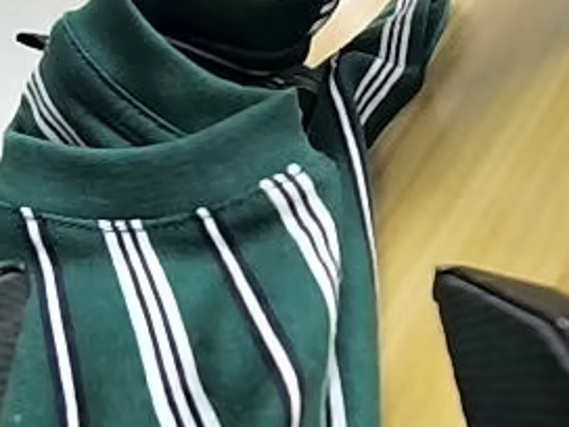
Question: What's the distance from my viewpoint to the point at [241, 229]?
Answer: About 191 millimetres.

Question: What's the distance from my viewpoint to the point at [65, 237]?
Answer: About 195 millimetres.

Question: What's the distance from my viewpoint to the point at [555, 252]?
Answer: About 157 millimetres.

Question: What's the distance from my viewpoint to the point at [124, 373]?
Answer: About 166 millimetres.

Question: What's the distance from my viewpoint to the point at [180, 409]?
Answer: About 156 millimetres.

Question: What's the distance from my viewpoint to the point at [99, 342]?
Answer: About 173 millimetres.

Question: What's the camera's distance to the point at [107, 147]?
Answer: I'd estimate 201 millimetres.

